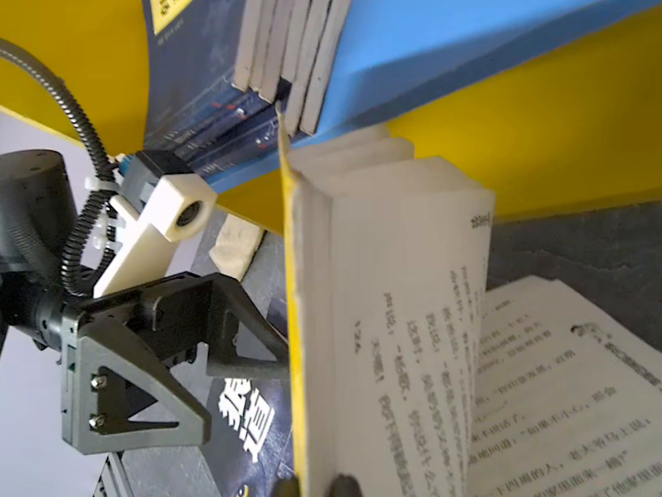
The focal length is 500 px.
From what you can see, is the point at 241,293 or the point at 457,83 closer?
the point at 457,83

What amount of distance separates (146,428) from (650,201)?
286 millimetres

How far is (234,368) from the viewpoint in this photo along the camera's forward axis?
1.139 feet

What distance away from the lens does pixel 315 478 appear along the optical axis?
0.275ft

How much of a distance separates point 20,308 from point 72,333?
0.100 metres

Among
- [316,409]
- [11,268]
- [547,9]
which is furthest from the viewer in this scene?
[11,268]

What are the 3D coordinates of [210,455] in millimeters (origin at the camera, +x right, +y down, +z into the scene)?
(-120, 190, 498)

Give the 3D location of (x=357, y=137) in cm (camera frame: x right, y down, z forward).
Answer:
(1.2, -4.9, 23.2)

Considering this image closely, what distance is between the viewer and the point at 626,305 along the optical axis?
0.864ft

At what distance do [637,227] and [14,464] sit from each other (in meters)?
0.881

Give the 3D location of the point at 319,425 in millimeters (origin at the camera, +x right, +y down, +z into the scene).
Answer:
(-2, 29, 89)

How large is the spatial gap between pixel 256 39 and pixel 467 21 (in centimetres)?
11.4

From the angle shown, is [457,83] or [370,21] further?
[370,21]

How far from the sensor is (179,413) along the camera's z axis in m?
0.247

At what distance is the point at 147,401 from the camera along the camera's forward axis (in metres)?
0.310

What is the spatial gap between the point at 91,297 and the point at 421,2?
0.778 feet

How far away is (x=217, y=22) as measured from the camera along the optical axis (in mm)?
296

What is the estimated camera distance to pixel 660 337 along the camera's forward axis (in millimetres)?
248

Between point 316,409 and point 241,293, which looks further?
point 241,293

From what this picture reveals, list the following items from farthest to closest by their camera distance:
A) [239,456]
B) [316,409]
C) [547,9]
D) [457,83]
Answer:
[239,456] → [457,83] → [547,9] → [316,409]

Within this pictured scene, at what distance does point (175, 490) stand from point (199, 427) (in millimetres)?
422

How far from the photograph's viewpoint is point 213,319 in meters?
0.348

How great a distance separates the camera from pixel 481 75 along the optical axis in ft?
0.676
